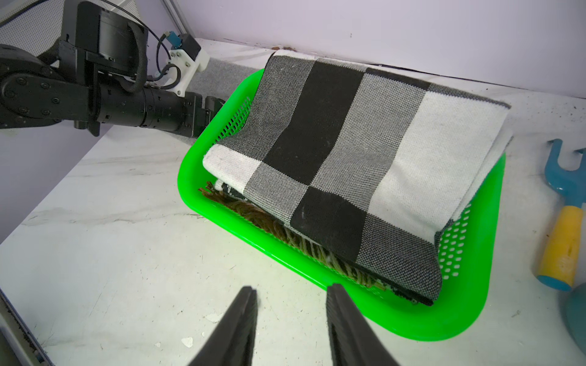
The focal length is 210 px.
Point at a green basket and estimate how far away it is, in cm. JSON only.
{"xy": [420, 322], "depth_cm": 18.0}
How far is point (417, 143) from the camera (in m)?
0.24
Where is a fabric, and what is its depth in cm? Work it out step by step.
Location: (359, 151)
Edge pixels: (251, 108), (461, 202)
Span in the image = sqrt((461 - 251)^2 + (202 - 108)^2) = 230 px
Physical span: about 30.3 cm
Depth = focal length * physical span / span in the image = 210 * 30.3 / 230 = 27.7 cm
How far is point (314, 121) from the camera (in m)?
0.30
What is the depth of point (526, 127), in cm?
33.8
